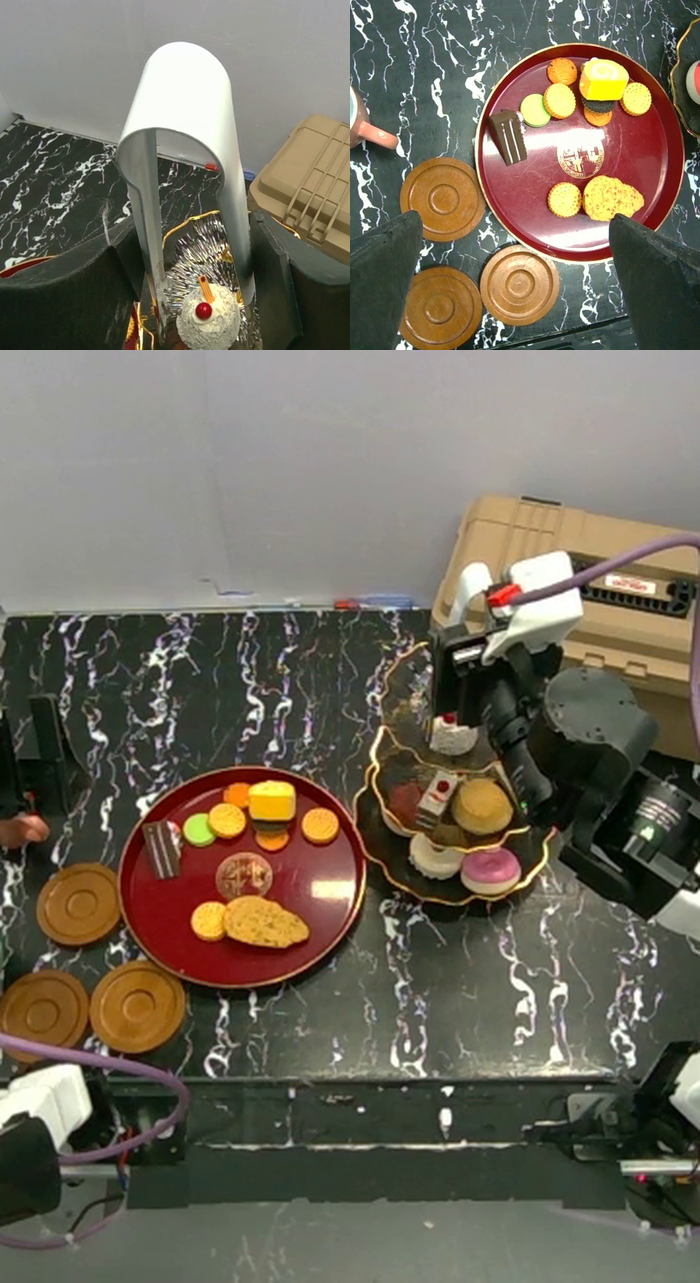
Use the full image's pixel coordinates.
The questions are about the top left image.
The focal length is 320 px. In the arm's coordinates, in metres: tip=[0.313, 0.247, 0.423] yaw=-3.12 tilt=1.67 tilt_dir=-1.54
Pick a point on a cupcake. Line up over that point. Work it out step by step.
Cupcake: pixel (208, 324)
Spot straight below the gripper: (198, 215)
Error right in the picture ≈ 0.008 m
Error up in the picture ≈ 0.002 m
Picture right, in the arm's axes = (cos(yaw), sin(yaw)) = (cos(-3.12), sin(-3.12)) = (-1.000, -0.022)
Picture up, in the arm's axes = (-sin(yaw), cos(yaw)) = (0.022, -1.000)
Move = error right × picture right + error up × picture up = 0.008 × (-1.000, -0.022) + 0.002 × (0.022, -1.000) = (-0.008, -0.002) m
Goal = tip + move = (0.313, 0.247) + (-0.008, -0.002) = (0.305, 0.245) m
Length of the move = √((-0.008)² + (-0.002)²) = 0.008 m
Already lined up (within 0.02 m)? 0.008 < 0.02, so yes
